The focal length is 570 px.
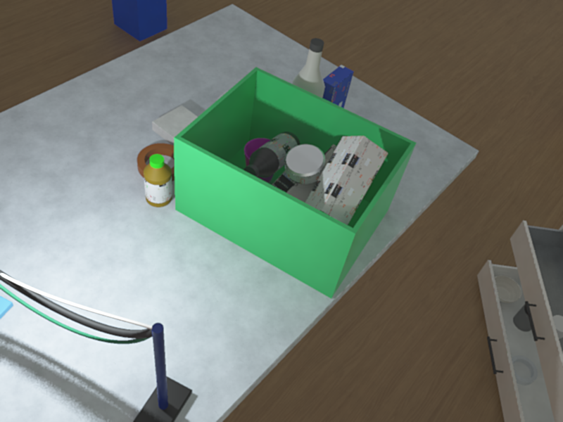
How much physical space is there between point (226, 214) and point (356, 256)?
291 mm

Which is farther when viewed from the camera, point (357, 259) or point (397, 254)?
point (397, 254)

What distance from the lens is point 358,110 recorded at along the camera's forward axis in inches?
62.75

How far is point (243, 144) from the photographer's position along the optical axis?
142.8 cm

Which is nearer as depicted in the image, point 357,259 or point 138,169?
point 357,259

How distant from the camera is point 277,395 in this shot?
6.244 feet

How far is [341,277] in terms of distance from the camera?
1.160 metres

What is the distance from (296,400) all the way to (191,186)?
3.330 ft

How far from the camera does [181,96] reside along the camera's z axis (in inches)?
60.44

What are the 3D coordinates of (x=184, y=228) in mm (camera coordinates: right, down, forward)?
(-213, 38, 1249)

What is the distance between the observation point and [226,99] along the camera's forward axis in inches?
48.06

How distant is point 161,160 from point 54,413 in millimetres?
527

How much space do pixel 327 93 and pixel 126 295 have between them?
0.662m

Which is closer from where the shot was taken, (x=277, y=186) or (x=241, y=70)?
(x=277, y=186)

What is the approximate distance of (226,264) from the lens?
1203 mm

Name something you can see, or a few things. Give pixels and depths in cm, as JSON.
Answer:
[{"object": "can", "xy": [305, 164], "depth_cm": 117.2}, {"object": "bottle", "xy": [271, 155], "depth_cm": 118.4}, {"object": "box", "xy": [347, 177], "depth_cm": 107.0}]

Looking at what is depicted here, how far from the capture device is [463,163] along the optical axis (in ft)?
4.940

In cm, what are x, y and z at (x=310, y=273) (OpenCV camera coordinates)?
(5.8, 12.9, 116.4)
